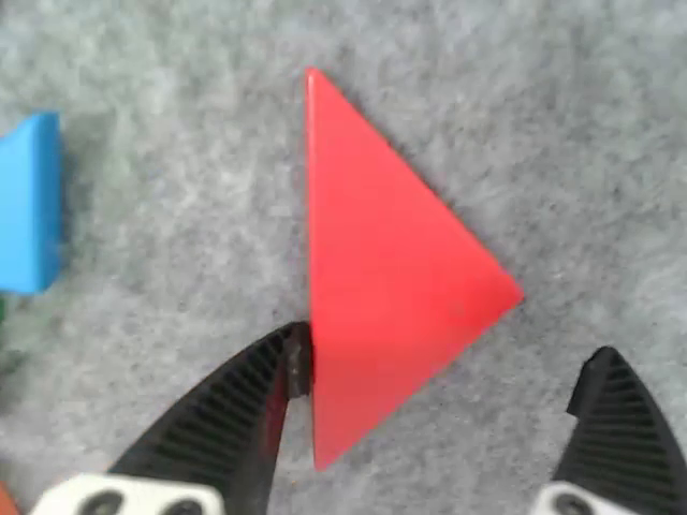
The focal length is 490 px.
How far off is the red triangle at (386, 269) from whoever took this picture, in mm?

104 mm

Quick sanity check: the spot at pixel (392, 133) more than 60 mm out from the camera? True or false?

true

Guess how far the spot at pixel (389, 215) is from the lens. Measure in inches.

3.9 in

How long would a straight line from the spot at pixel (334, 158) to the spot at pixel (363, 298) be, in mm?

31 mm

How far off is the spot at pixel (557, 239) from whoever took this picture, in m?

0.116 m

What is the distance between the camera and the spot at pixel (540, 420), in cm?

13.8 cm

